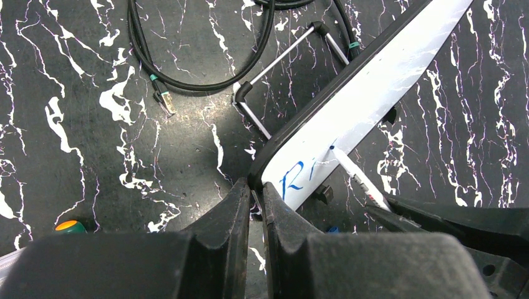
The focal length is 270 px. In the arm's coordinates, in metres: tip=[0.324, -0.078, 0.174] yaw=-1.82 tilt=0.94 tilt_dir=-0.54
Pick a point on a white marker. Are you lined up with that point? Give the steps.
White marker: at (377, 199)
Where the gripper would land if lowered vertically: (205, 168)
Gap right in the picture ≈ 0.133 m
Gap up in the picture ≈ -0.024 m
Picture right, in the arm's axes = (cos(yaw), sin(yaw)) = (cos(-1.82), sin(-1.82)) = (-0.247, -0.969)
Picture up, in the arm's axes = (-sin(yaw), cos(yaw)) = (0.969, -0.247)
Move = gap right * picture right + gap up * picture up = 0.133 * (-0.247, -0.969) + (-0.024) * (0.969, -0.247) = (-0.056, -0.123) m
Target = tip + move = (0.324, -0.078) + (-0.056, -0.123) = (0.268, -0.201) m
Distance to move = sqrt((-0.056)^2 + (-0.123)^2) = 0.135 m
Lined up (within 0.02 m)? 0.135 >= 0.02, so no
